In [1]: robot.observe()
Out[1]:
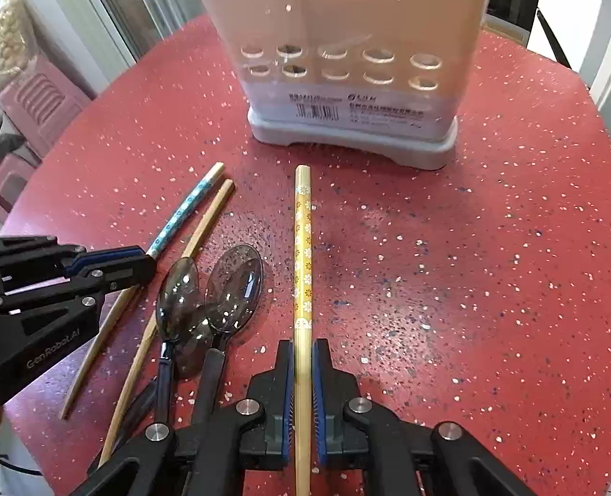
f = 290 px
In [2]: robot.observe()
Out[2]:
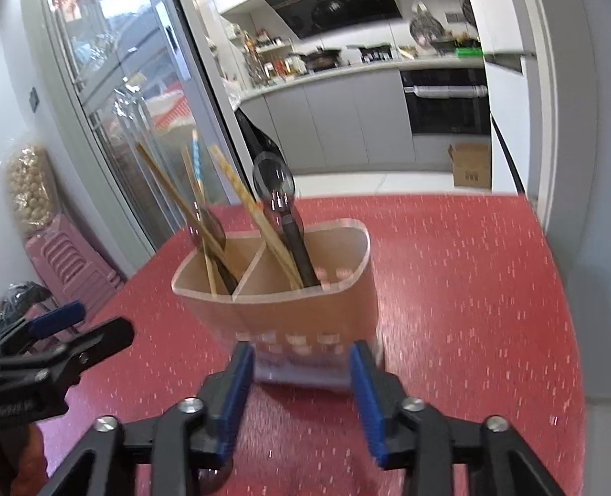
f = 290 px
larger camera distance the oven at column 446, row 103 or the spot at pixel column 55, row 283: The oven at column 446, row 103
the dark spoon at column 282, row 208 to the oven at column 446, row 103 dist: 178 cm
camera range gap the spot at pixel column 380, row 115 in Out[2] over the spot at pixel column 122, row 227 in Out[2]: 67 cm
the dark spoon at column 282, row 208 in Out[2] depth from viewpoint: 23 cm
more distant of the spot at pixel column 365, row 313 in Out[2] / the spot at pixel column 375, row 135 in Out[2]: The spot at pixel column 375, row 135 in Out[2]
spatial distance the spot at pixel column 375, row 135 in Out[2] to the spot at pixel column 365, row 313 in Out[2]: 194 cm
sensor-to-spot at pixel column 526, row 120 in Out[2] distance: 40 cm
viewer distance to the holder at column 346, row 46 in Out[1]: 13 cm
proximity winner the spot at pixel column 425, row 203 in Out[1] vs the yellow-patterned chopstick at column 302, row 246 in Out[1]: The yellow-patterned chopstick at column 302, row 246 in Out[1]
